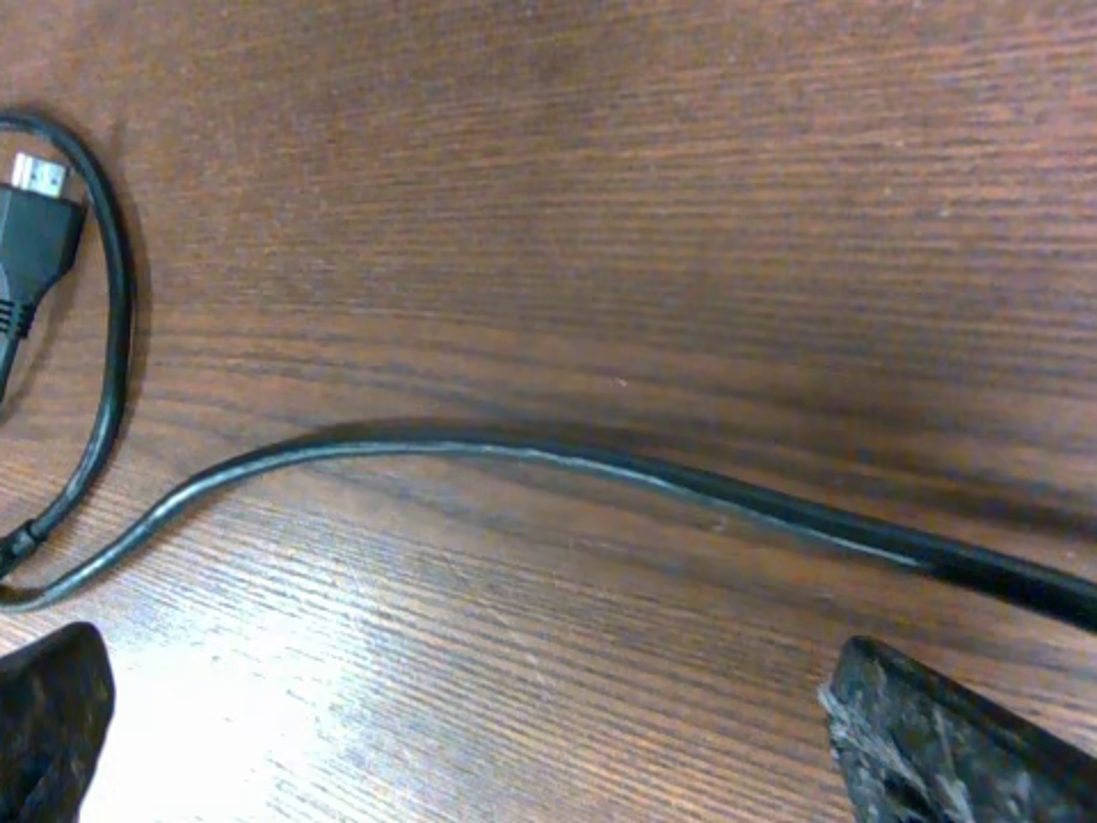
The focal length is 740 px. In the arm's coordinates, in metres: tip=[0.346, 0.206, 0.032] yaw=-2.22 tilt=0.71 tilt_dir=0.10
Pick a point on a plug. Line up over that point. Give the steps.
Plug: at (33, 241)
Going straight down, the gripper lands at: (596, 621)
Gap right in the picture ≈ -0.167 m
Gap up in the picture ≈ 0.091 m
Picture right, in the arm's axes = (cos(yaw), sin(yaw)) = (cos(-2.22), sin(-2.22)) = (-0.605, -0.797)
Picture up, in the arm's axes = (-sin(yaw), cos(yaw)) = (0.797, -0.605)
Move = gap right · picture right + gap up · picture up = -0.167 · (-0.605, -0.797) + 0.091 · (0.797, -0.605) = (0.174, 0.078) m
Goal = tip + move = (0.346, 0.206) + (0.174, 0.078) = (0.520, 0.284) m
Length of the move = √(0.174² + 0.078²) = 0.191 m
Lined up to begin with (within 0.02 m)? 0.191 ≥ 0.02, so no
